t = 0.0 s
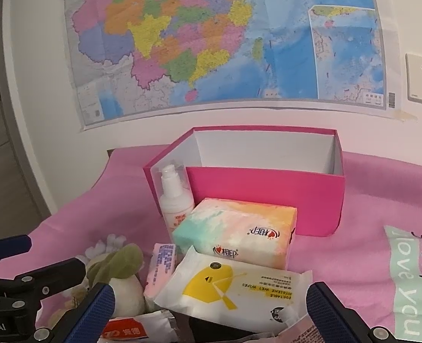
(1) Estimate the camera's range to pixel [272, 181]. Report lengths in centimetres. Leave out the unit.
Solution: 26.3
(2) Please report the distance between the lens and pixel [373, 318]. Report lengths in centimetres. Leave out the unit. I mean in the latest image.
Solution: 14.5
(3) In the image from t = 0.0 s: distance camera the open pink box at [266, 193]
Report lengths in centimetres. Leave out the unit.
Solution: 27.1
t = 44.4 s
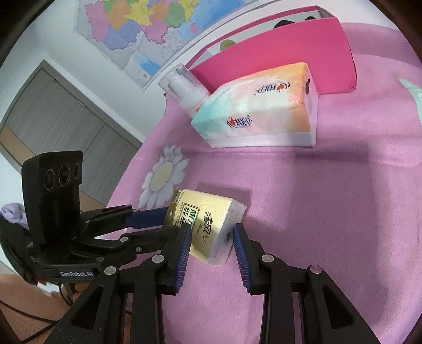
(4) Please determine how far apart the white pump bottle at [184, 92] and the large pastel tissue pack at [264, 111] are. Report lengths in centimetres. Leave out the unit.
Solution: 11.7
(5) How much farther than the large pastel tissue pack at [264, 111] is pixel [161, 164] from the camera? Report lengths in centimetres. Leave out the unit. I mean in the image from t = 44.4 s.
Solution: 18.9
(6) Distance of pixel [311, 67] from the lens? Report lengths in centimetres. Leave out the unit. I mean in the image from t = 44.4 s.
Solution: 11.5
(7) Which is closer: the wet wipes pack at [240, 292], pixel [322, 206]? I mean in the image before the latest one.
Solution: wet wipes pack at [240, 292]
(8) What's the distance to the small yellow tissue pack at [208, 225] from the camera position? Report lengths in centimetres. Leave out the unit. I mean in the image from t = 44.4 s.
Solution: 11.8
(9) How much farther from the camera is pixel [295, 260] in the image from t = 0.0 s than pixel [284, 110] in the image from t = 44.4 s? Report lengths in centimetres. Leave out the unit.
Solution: 13.8
